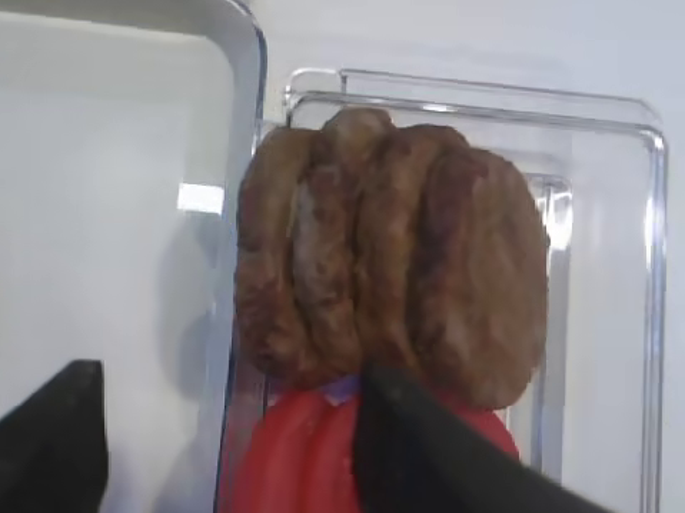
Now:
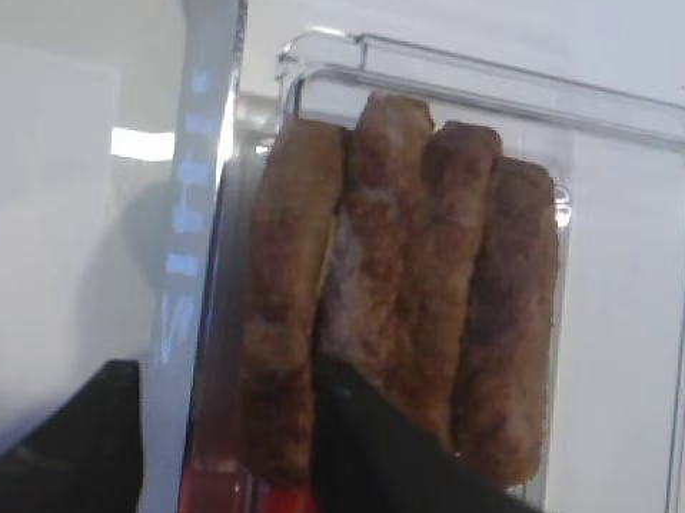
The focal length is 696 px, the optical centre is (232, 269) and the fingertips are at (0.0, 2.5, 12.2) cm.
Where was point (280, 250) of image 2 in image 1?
[255, 204]
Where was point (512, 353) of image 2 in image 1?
[444, 279]
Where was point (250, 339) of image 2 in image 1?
[239, 265]
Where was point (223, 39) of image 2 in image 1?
[250, 88]
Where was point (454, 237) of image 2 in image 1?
[391, 197]
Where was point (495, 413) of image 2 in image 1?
[436, 324]
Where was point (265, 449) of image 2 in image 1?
[253, 339]
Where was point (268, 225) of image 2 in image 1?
[248, 191]
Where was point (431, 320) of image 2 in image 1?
[378, 256]
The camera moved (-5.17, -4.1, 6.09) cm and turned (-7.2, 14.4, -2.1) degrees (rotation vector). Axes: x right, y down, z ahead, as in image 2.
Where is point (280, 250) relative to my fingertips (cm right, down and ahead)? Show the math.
In image 1: (255, 204)
Lens distortion: small
Without the rotation = (255, 204) rotated by (7.2, -14.4, 2.1) degrees = (80, 109)
Parallax in x = 80 - 280 = -200 px
Pixels from centre = 80 - 232 = -152 px
Depth = (focal length · move right - pixels from centre · move ahead) / parallax = (696 · (-5.17) - (-152) · 6.09) / (-200) = (-3598.32 - (-925.68)) / (-200) = -2672.64 / (-200) = 13.4 cm
Right of the camera = (x - centre x) · depth / focal length = (280 - 232) · 13.4 / 696 = 0.9 cm
Down from the camera = (y - centre y) · depth / focal length = (250 - 269) · 13.4 / 696 = -0.4 cm
From the fingertips = (right, down, depth) - fingertips = (0.9, -0.4, 13.4) - (0.0, 2.5, 12.2) = (0.9, -2.9, 1.2) cm
Between the fingers? no
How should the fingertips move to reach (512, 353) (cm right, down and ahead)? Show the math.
In image 1: (444, 279)
Lens distortion: small
Without the rotation = (444, 279) rotated by (7.2, -14.4, 2.1) degrees = (264, 197)
Parallax in x = 264 - 512 = -248 px
Pixels from centre = 264 - 232 = 32 px
Depth = (focal length · move right - pixels from centre · move ahead) / parallax = (696 · (-5.17) - 32 · 6.09) / (-248) = (-3598.32 - 194.88) / (-248) = -3793.2 / (-248) = 15.3 cm
Right of the camera = (x - centre x) · depth / focal length = (512 - 232) · 15.3 / 696 = 6.2 cm
Down from the camera = (y - centre y) · depth / focal length = (353 - 269) · 15.3 / 696 = 1.8 cm
From the fingertips = (right, down, depth) - fingertips = (6.2, 1.8, 15.3) - (0.0, 2.5, 12.2) = (6.2, -0.7, 3.1) cm
Between the fingers? no
